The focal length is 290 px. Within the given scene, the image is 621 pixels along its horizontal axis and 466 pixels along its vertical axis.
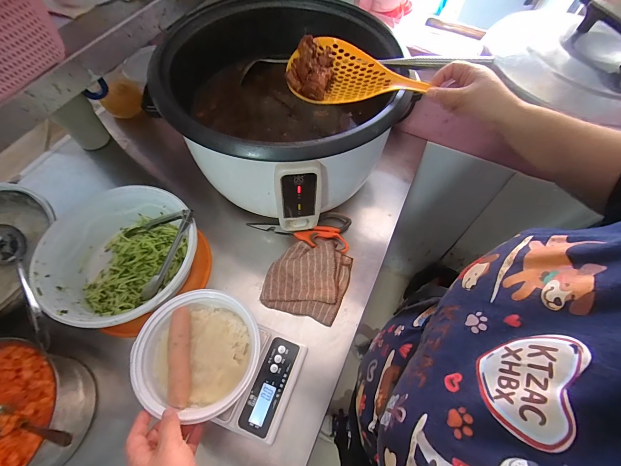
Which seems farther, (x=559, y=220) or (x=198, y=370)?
(x=559, y=220)

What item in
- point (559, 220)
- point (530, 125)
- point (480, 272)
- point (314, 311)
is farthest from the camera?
point (559, 220)

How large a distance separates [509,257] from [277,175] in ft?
0.979

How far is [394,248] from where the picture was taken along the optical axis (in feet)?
4.102

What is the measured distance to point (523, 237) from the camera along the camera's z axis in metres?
0.260

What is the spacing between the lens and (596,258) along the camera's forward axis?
0.197m

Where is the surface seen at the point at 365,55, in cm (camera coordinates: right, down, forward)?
(9.0, -28.8, 47.0)

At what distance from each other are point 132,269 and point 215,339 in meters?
0.222

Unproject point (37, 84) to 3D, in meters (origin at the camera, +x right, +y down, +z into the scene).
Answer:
(-0.357, -0.195, 0.378)

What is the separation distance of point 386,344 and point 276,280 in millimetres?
242

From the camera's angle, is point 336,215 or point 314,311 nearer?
point 314,311

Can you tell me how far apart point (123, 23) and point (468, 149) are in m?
0.773

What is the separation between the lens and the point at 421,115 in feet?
2.365

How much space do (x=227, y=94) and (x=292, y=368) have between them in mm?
552

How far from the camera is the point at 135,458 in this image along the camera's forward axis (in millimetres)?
305

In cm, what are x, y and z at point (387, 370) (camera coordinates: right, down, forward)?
(8.7, 15.6, 32.8)

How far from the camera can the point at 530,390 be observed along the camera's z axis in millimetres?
169

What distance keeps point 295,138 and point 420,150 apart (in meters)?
0.386

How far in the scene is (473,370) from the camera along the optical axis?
0.201 m

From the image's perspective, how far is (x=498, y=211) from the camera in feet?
2.727

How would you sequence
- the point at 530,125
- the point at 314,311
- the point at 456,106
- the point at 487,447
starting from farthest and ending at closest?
the point at 314,311 > the point at 456,106 > the point at 530,125 > the point at 487,447

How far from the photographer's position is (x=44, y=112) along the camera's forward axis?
15.54 inches

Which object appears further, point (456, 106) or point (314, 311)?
point (314, 311)
